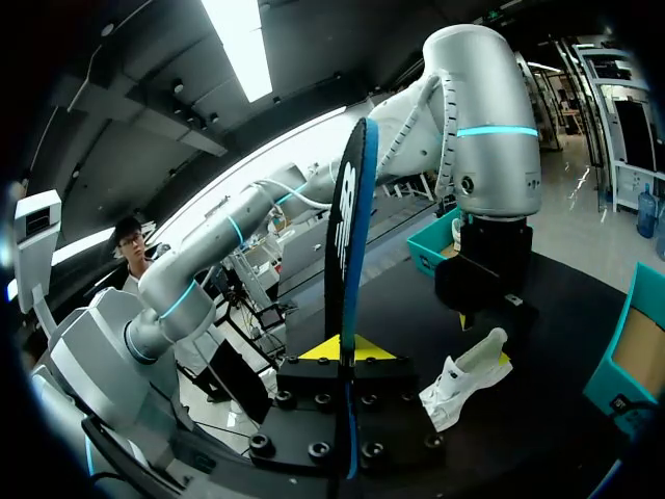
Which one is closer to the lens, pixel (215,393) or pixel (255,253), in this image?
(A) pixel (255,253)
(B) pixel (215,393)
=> B
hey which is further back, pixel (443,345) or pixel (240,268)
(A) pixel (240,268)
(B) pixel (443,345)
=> A
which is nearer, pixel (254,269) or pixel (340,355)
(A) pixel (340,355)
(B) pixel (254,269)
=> A
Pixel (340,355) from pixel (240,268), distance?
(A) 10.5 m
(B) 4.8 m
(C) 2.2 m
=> C
